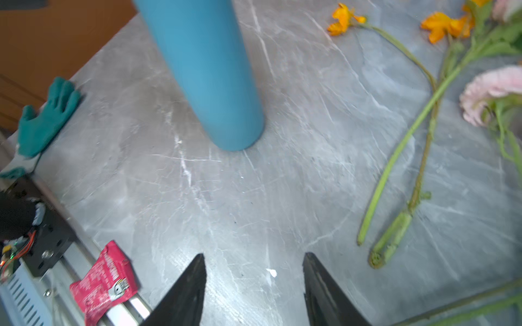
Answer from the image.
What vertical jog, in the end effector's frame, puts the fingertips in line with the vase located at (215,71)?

The TCP, moving up or down in the tool frame to center on the vase located at (215,71), needs to go 0.078 metres up.

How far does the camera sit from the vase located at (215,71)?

Seen from the camera, the vase located at (215,71) lies at a depth of 0.174 metres.

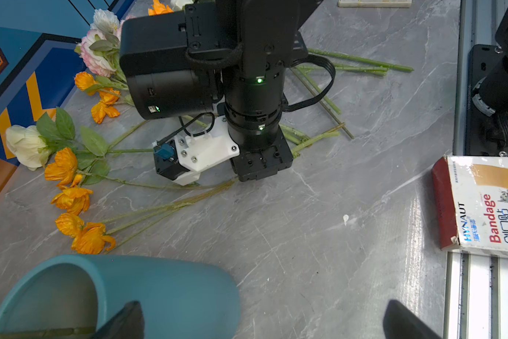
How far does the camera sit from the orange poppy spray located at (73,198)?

Seen from the camera, the orange poppy spray located at (73,198) lies at a depth of 0.382 metres.

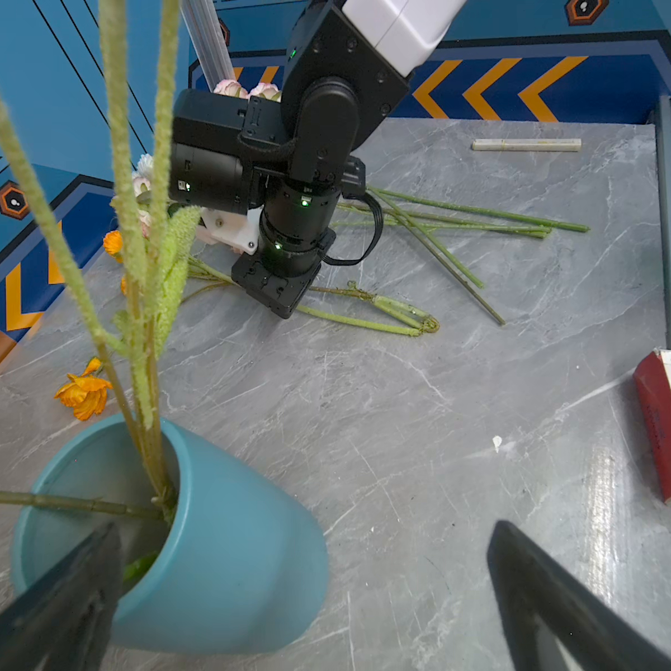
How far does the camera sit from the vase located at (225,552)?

Seen from the camera, the vase located at (225,552) lies at a depth of 0.149 metres.

